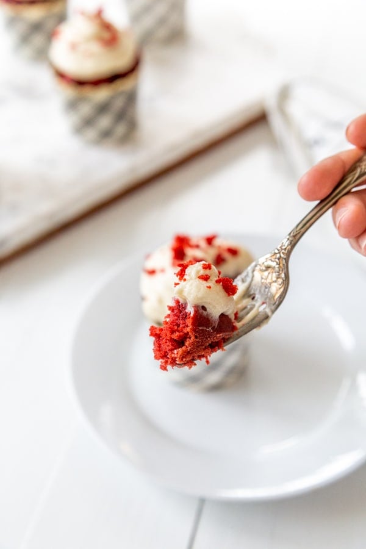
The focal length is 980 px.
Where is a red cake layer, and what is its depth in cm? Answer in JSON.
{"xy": [99, 80], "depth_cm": 66.5}
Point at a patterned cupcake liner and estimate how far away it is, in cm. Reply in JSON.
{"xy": [215, 370], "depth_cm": 51.1}
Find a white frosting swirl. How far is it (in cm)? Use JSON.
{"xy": [168, 268], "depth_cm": 50.7}
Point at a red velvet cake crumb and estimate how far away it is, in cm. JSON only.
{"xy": [189, 335], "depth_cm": 41.8}
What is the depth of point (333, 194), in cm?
45.8
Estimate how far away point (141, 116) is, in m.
0.735
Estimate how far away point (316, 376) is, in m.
0.526
